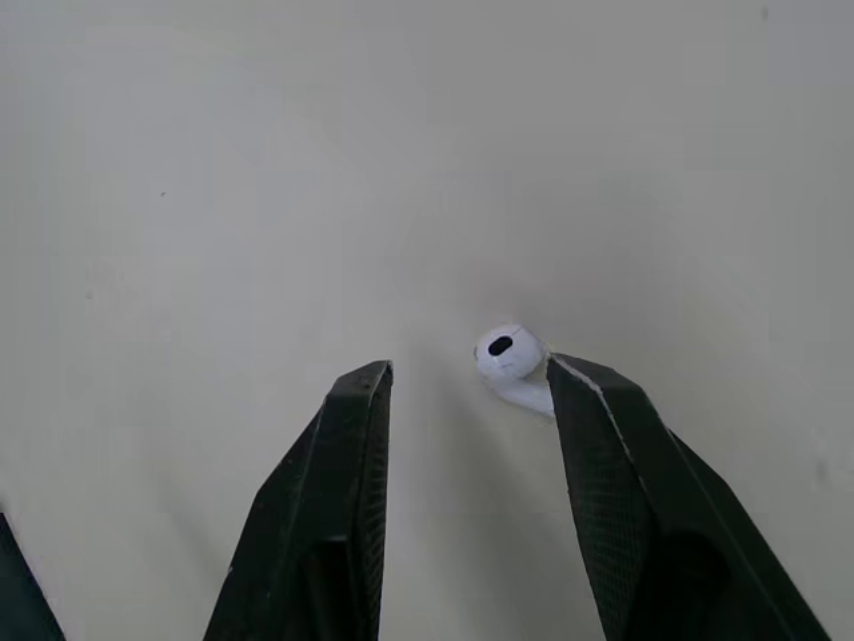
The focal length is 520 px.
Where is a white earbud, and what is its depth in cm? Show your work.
Position in the image: (509, 353)
Edge pixels: (508, 325), (516, 403)
Span in the image = sqrt((516 - 508)**2 + (403 - 325)**2) = 78 px
Real span ~ 1.8 cm
Depth = focal length * real span / span in the image = 520 * 1.8 / 78 = 12.0 cm
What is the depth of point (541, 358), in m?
0.118
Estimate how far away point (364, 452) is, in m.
0.069
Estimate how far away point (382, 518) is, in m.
0.081
